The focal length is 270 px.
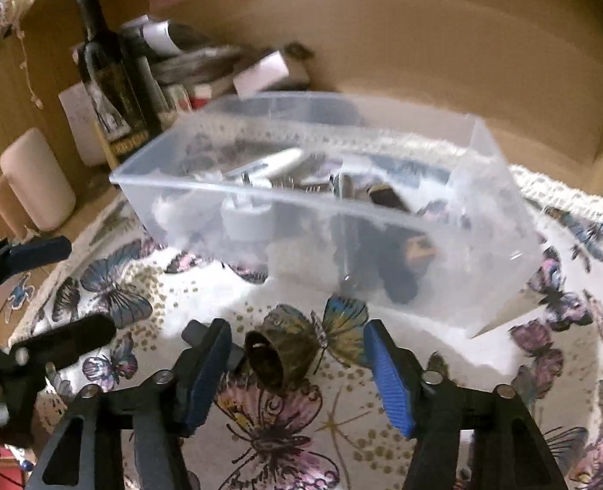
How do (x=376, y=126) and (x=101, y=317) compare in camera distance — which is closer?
(x=101, y=317)

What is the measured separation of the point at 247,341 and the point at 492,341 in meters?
0.147

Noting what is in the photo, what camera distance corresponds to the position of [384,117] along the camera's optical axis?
22.3 centimetres

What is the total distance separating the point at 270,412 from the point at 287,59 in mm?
342

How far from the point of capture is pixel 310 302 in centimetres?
16.0

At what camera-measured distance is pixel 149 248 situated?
20.5cm

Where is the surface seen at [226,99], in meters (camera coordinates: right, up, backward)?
(-0.079, 0.157, -0.247)

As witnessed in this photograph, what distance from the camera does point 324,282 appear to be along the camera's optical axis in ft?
0.511

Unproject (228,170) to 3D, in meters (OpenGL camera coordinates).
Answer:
(-0.079, 0.082, -0.277)

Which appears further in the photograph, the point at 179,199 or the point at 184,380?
the point at 179,199

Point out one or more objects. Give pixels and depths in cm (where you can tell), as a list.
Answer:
- small dark cylinder (266,358): 13.6 cm
- cream cylinder (37,181)
- butterfly-print cloth (286,440): 10.5 cm
- dark wine bottle (108,81): 20.2 cm
- clear plastic bin (165,198)

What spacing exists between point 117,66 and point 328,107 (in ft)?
0.818

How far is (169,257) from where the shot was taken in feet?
0.640

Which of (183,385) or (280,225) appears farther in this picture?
(280,225)

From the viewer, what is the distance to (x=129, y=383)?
0.126m

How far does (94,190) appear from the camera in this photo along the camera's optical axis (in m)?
0.327

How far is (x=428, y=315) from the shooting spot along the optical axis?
0.140 meters

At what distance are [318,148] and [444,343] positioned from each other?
0.236 meters
